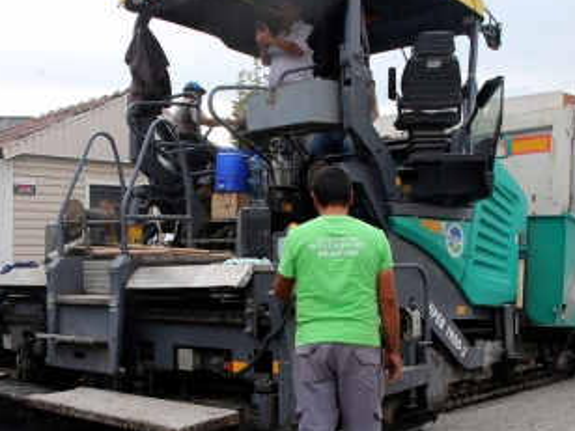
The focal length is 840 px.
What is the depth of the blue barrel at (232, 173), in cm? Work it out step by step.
Edge pixels: (232, 147), (232, 192)
True size ≈ 30.8 cm
Size in the image = 192 - 147 = 45 px
Depth = focal length · true size / size in the image = 840 · 30.8 / 45 = 574.9 cm
